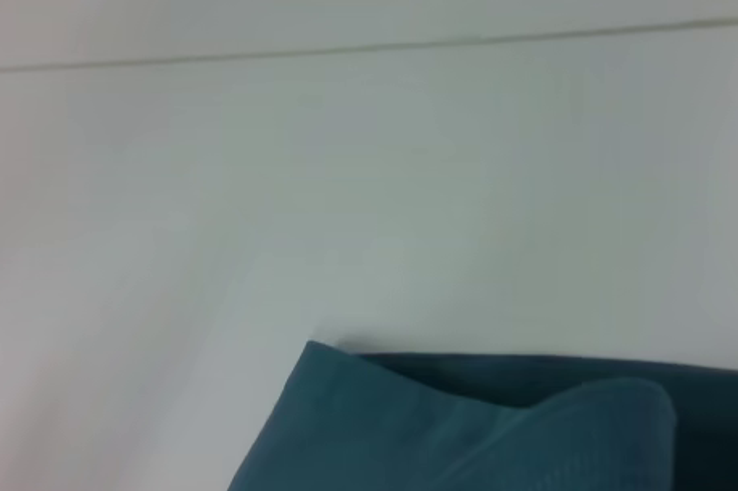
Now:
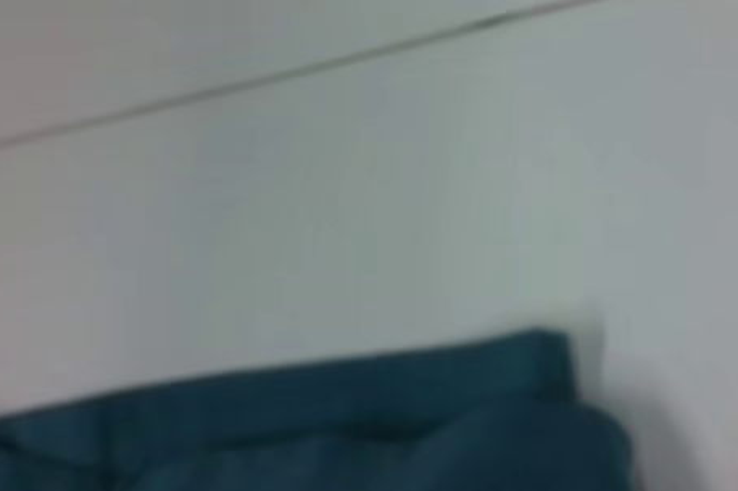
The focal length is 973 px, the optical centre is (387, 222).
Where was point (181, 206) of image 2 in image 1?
[737, 138]
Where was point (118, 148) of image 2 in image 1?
[660, 65]
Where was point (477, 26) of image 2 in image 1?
out of view
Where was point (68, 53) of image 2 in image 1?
out of view
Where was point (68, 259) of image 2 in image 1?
[597, 169]
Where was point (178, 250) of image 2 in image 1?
[731, 182]
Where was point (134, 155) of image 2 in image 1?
[680, 75]
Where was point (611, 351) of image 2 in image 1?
out of view
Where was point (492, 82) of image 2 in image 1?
out of view
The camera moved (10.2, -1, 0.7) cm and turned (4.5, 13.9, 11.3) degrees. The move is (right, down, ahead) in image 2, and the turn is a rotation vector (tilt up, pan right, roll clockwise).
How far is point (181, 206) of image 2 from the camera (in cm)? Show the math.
In image 1: (737, 138)
Lens distortion: small
Without the rotation = (737, 138) rotated by (-4.5, -13.9, -11.3) degrees = (473, 176)
Disparity in x = 473 − 181 = 292 px
Pixels from centre = 473 − 387 = 86 px
Depth = (focal length × move right − pixels from centre × move ahead) ÷ disparity = (973 × 10.2 − 86 × 0.7) ÷ 292 = (9924.6 − 60.2) ÷ 292 = 9864.4 ÷ 292 = 33.8 cm
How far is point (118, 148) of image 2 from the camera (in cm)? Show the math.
In image 1: (660, 65)
Lens distortion: small
Without the rotation = (660, 65) rotated by (-4.5, -13.9, -11.3) degrees = (390, 121)
Disparity in x = 390 − 118 = 272 px
Pixels from centre = 390 − 387 = 3 px
Depth = (focal length × move right − pixels from centre × move ahead) ÷ disparity = (973 × 10.2 − 3 × 0.7) ÷ 272 = (9924.6 − 2.1) ÷ 272 = 9922.5 ÷ 272 = 36.5 cm
